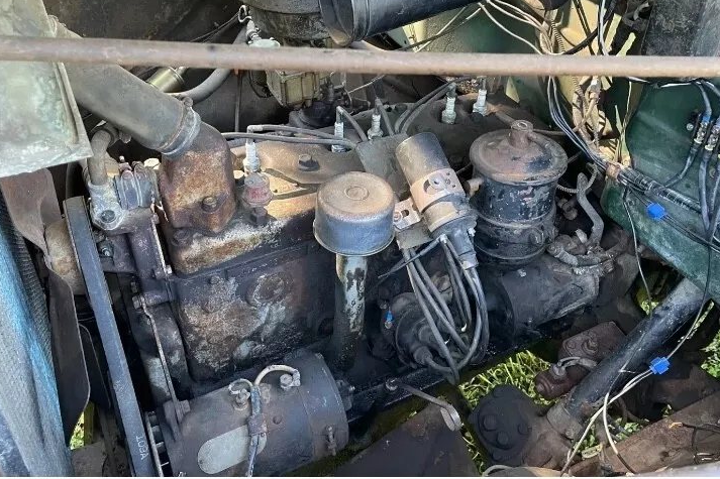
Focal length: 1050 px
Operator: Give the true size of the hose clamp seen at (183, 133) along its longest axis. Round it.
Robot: Roughly 6 centimeters.
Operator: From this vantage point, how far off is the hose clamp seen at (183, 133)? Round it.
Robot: Roughly 117 centimeters.
